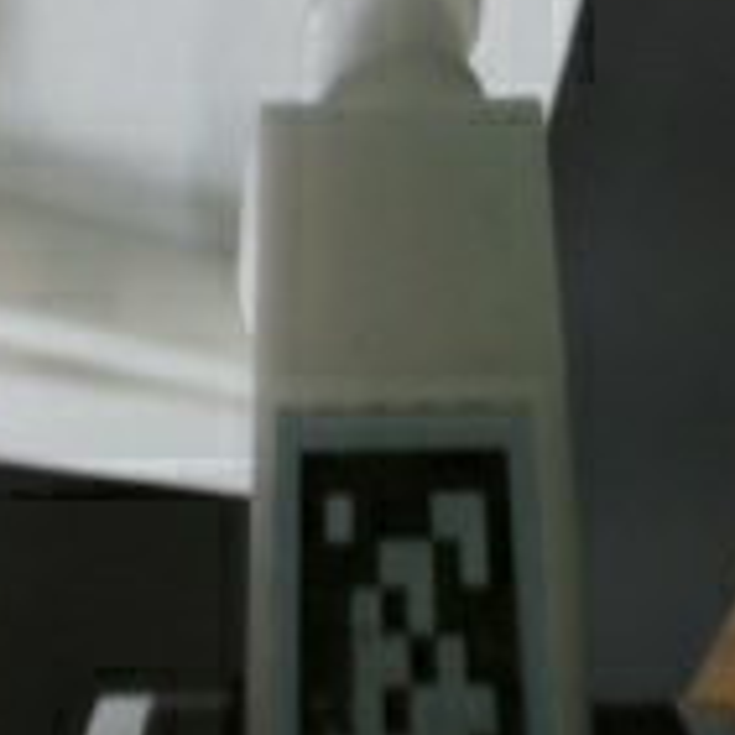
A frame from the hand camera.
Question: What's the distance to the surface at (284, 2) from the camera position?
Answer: Roughly 20.7 centimeters from the viewpoint.

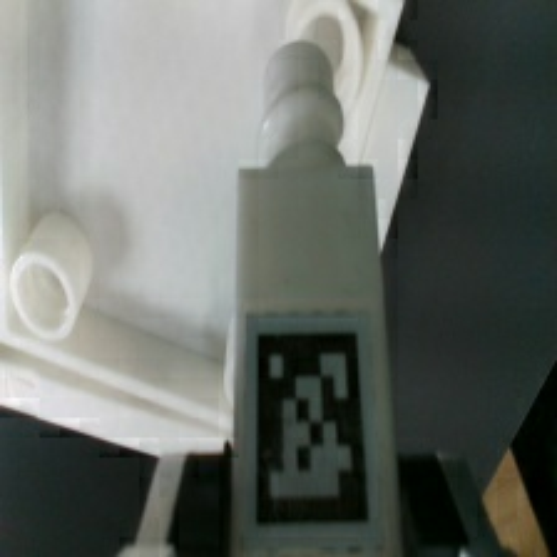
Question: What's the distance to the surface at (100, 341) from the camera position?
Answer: Roughly 23.3 centimeters from the viewpoint.

